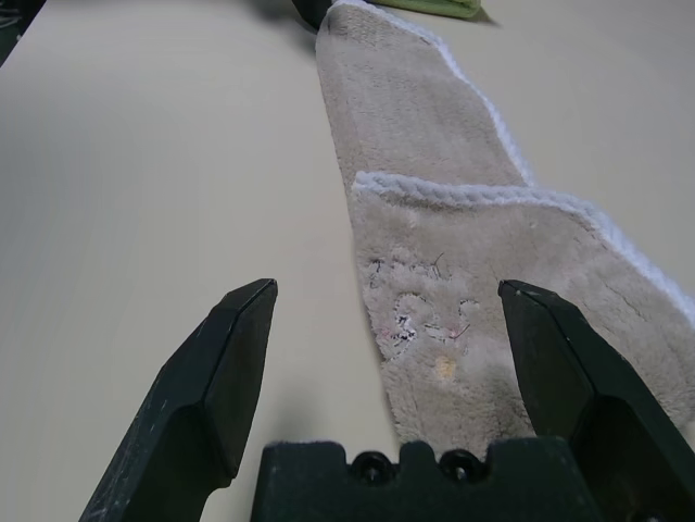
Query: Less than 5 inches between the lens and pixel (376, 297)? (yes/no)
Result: No
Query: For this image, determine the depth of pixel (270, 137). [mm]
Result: 259
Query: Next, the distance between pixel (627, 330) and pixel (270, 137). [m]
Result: 0.208
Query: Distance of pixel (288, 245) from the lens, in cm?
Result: 20.6
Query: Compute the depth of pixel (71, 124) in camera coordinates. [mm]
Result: 228
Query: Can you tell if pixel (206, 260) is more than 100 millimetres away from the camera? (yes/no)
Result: Yes
